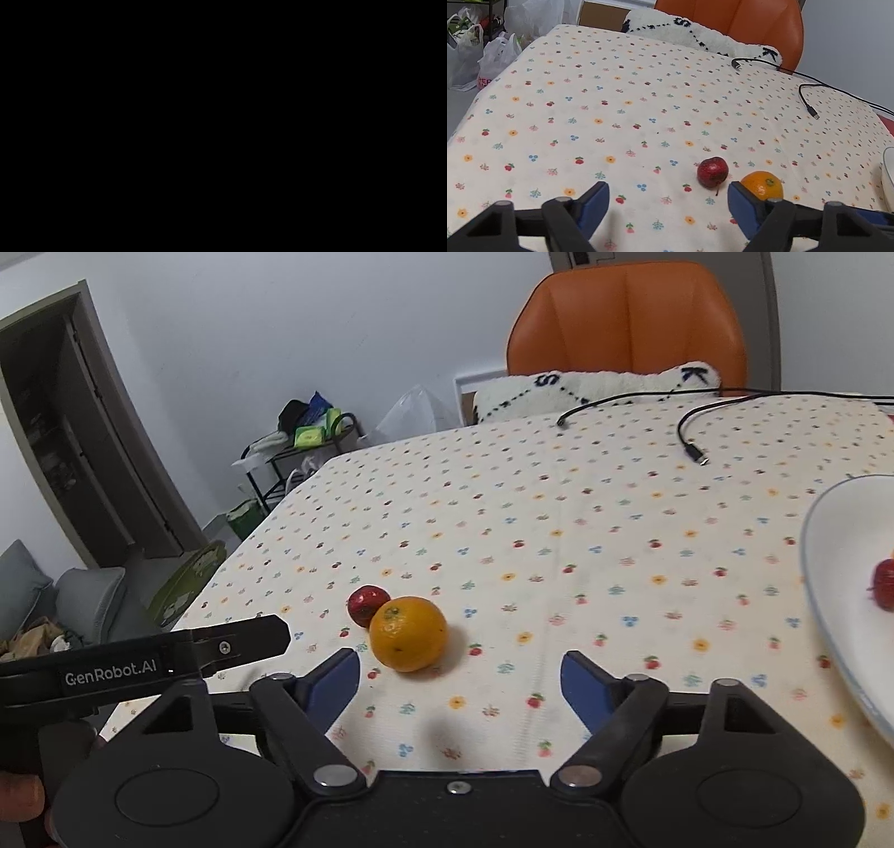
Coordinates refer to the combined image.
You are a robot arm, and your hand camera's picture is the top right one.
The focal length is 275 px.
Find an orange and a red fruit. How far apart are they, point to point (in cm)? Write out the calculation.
Orange: at (762, 184), depth ≈ 19.6 cm
Red fruit: at (712, 171), depth ≈ 21.3 cm
Gap across the image ≈ 3.7 cm
Depth gap = 21.3 - 19.6 = 1.7 cm
Straight-line distance = sqrt(gap across the image^2 + depth gap^2) = sqrt(3.7^2 + 1.7^2) = 4.1 cm
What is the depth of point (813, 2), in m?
1.468
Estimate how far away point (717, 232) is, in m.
0.189
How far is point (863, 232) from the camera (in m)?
0.070
